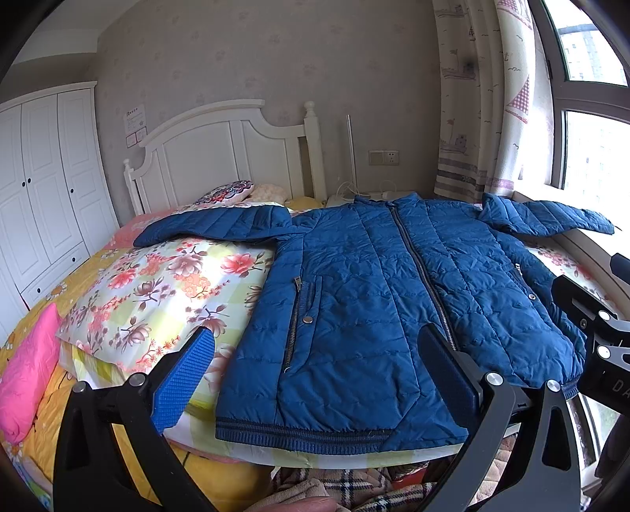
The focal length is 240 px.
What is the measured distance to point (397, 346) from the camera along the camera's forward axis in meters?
0.249

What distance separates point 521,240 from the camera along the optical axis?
40.6 cm

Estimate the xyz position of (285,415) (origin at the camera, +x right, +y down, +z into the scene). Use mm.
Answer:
(-30, 147, 196)

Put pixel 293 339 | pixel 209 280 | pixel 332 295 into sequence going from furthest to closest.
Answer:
pixel 209 280 > pixel 332 295 > pixel 293 339

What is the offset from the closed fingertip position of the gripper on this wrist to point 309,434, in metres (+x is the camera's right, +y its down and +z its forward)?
(-0.006, 0.123, 0.050)

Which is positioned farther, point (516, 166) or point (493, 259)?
point (516, 166)

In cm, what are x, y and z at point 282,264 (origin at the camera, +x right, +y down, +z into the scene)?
(-6.4, 0.7, 44.6)

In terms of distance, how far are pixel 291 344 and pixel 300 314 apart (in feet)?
0.187

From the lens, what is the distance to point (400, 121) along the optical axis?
116.1cm

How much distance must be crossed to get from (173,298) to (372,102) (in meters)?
1.340

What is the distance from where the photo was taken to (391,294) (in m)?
0.330

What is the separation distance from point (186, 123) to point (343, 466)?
5.716ft

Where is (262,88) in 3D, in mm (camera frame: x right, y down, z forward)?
(-320, -1008, 1143)

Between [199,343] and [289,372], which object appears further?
[289,372]

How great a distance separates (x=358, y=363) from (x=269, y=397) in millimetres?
99

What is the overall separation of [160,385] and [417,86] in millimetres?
1542

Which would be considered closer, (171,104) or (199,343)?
(199,343)

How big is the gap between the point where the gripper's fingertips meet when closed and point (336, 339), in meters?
0.159

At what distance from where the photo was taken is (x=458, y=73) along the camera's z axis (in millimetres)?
729

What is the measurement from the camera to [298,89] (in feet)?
3.728

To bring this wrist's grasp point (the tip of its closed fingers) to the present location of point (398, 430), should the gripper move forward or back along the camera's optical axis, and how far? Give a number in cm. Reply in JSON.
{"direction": "forward", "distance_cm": 3.8}

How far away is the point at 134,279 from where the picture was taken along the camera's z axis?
40.9 cm

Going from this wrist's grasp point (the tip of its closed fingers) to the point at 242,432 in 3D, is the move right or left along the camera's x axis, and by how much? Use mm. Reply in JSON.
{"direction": "left", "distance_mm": 72}

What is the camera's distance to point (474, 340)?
22.6cm

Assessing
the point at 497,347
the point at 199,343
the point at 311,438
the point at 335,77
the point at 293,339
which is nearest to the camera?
the point at 199,343

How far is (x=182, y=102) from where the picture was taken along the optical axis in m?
1.187

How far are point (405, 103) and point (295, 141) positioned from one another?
26.71 inches
